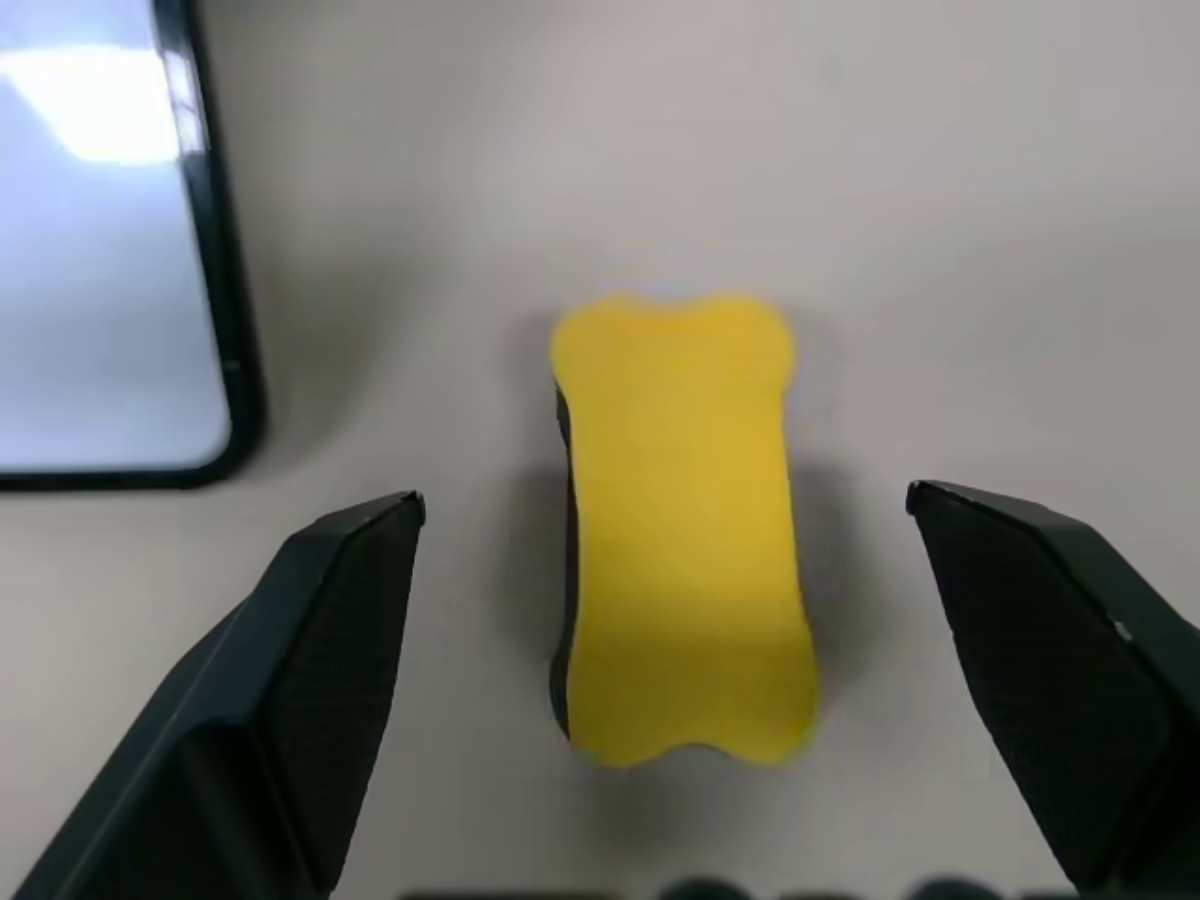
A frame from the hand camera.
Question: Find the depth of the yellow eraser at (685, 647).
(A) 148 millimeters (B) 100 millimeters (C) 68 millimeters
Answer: B

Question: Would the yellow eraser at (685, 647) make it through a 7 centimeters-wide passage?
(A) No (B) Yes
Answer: B

